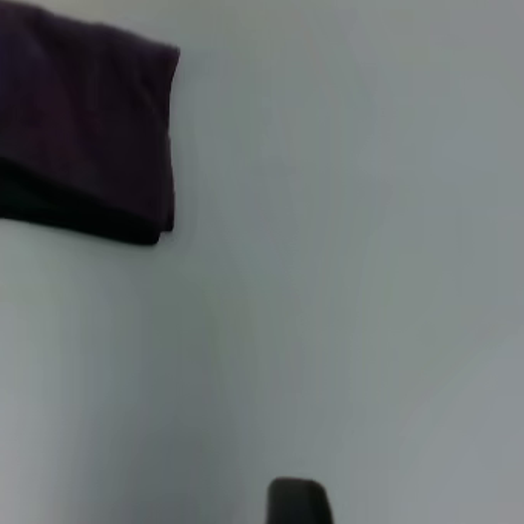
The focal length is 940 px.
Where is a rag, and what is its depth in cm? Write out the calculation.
Position in the image: (67, 119)
Endpoints: (34, 224), (40, 8)
Size in the image = √((40 − 34)² + (224 − 8)²) = 216 px
Actual size ≈ 11.0 cm
Depth = focal length × actual size ÷ size in the image = 940 × 11.0 ÷ 216 = 47.9 cm
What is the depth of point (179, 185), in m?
0.485
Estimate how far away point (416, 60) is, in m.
0.524
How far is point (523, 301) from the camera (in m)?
0.501
